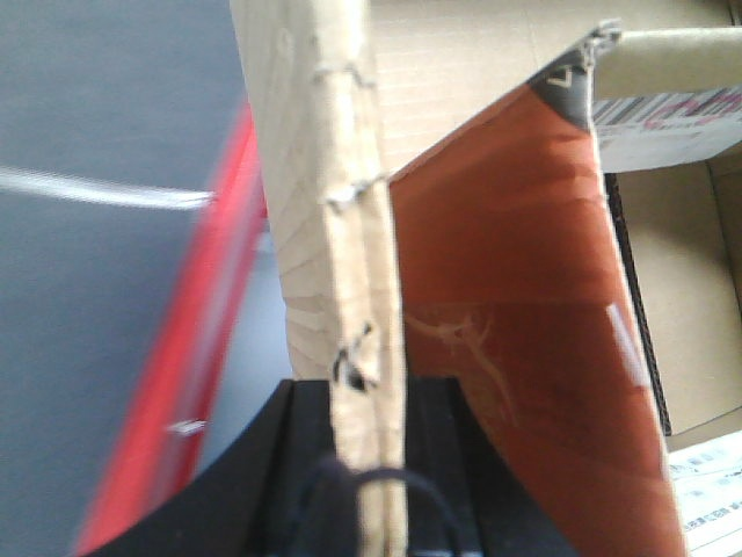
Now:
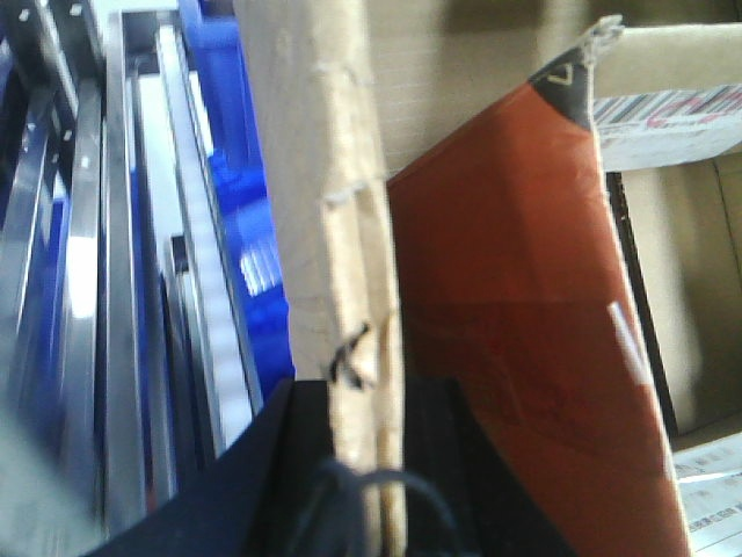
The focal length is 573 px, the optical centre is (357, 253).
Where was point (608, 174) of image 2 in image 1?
[606, 175]
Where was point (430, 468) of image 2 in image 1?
on the gripper
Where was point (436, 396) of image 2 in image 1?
on the gripper
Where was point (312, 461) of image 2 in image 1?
on the gripper
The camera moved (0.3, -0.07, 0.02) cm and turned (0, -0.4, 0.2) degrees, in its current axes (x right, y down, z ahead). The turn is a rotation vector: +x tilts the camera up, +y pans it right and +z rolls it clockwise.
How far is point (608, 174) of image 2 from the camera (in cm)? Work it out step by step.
In image 1: (606, 175)
Lens distortion: small
With the camera's turn undone = (606, 175) rotated by (0, 0.4, -0.2) degrees = (610, 174)
Disparity in x = 610 - 608 = 2 px, too small to triangulate
Depth ≈ 30.1 cm
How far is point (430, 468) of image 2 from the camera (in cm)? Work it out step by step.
In image 1: it moves with the camera, so can't triangulate
Depth ≈ 8.1 cm
